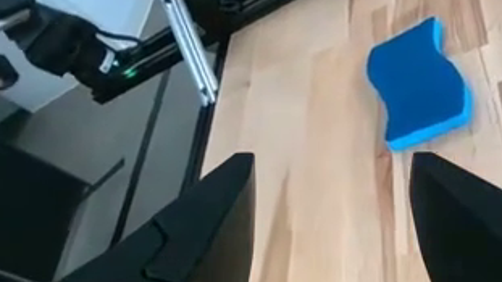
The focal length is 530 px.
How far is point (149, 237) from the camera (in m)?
0.069
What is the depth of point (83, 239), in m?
2.448
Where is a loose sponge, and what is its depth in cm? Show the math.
Position in the image: (420, 82)
Endpoints: (382, 99), (458, 67)
Span in pixels = sqrt((458 - 382)^2 + (99 - 67)^2) = 82 px
Real span: about 6.5 cm
Depth = focal length * real span / span in pixels = 530 * 6.5 / 82 = 42.0 cm
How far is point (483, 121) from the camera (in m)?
0.370
